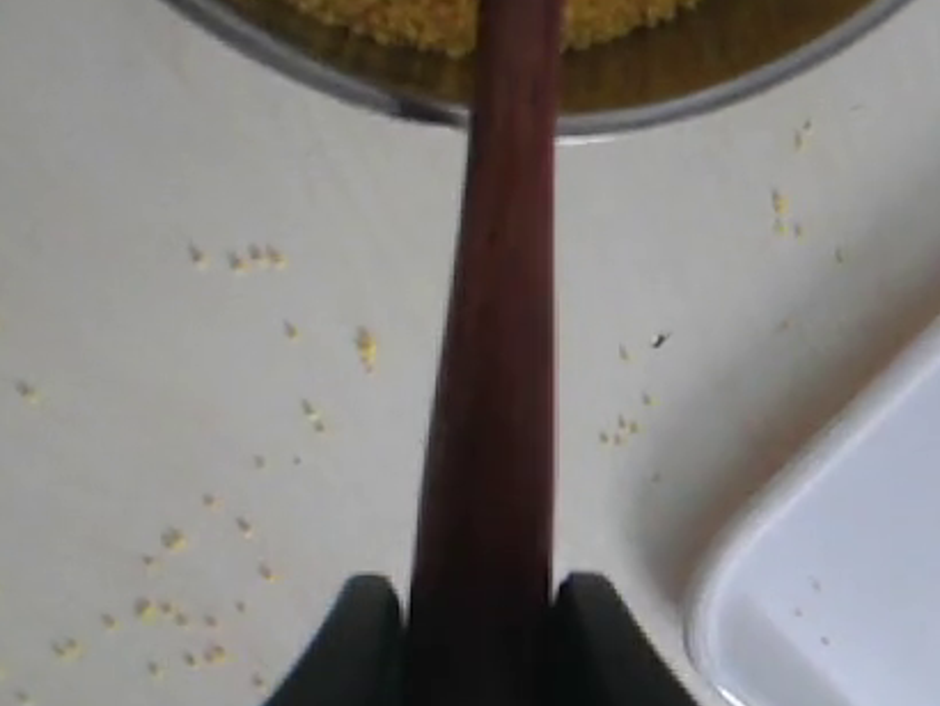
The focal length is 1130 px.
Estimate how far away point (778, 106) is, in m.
0.207
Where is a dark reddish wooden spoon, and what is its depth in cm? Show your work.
Location: (482, 544)
Endpoints: (443, 351), (553, 359)
Size in the image = sqrt((553 - 443)**2 + (359 - 351)**2) = 110 px
True size ~ 1.1 cm
Distance from the camera = focal length * true size / size in the image = 1130 * 1.1 / 110 = 11.3 cm
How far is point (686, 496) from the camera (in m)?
0.240
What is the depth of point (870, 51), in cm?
21.0
